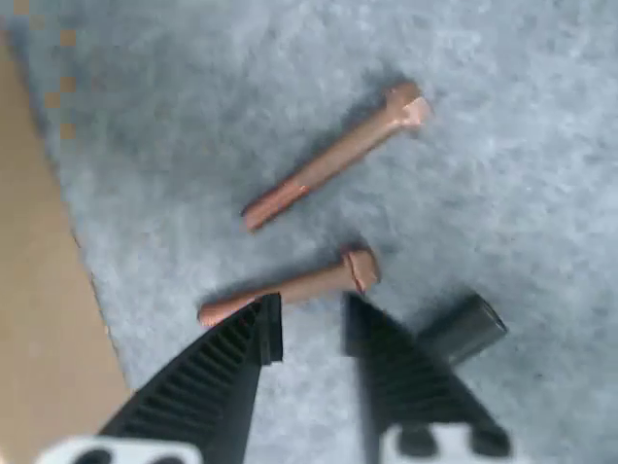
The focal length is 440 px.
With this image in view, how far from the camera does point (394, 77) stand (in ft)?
0.486

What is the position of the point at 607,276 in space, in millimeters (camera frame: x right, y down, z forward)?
(113, 17, 167)

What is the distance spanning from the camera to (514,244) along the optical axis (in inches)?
6.51

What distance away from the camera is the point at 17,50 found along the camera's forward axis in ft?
0.505

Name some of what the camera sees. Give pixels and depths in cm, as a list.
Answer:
- loose black sleeve [464,329]: 16.1 cm

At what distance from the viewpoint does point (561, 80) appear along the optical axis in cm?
14.5

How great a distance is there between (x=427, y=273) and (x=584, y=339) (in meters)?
0.070

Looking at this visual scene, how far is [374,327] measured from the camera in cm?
11.5

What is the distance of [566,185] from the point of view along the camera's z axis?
157 millimetres

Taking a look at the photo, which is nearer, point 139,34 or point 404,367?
point 404,367

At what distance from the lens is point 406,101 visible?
13.6cm

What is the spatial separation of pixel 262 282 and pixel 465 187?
0.282 ft

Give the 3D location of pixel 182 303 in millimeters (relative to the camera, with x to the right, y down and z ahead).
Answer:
(-53, 30, 185)

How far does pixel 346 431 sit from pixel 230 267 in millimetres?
95

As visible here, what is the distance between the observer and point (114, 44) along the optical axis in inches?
5.97

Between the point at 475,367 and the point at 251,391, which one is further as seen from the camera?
the point at 475,367

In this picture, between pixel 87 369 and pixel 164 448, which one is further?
pixel 87 369

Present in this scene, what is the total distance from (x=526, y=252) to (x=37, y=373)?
0.178 meters
